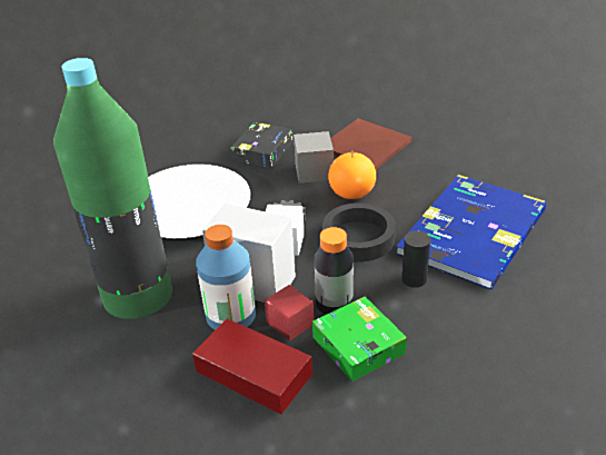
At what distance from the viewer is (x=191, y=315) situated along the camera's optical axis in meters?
0.846

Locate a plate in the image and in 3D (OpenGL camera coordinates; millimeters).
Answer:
(194,197), at (-162, 45, -1036)

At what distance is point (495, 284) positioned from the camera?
86.7cm

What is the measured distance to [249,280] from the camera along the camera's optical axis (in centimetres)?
79.8

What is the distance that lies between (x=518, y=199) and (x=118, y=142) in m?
0.564

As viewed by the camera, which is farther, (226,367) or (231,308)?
(231,308)

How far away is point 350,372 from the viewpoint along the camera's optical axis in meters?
0.747

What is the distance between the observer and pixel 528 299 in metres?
0.844

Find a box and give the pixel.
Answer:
(261, 145)

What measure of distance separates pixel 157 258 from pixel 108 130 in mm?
179

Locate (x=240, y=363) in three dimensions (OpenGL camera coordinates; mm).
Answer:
(-67, -145, -741)

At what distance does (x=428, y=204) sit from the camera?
100.6 cm

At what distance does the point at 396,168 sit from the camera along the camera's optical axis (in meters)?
1.082

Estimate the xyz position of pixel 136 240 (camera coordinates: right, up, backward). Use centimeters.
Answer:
(-18.8, -1.5, -78.2)

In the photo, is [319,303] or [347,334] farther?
[319,303]

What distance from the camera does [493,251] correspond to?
89.5 cm

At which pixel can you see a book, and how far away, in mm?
[477,229], 933 mm

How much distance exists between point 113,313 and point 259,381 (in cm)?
23.1

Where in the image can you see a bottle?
(334,271)

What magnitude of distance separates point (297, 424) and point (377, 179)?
459mm
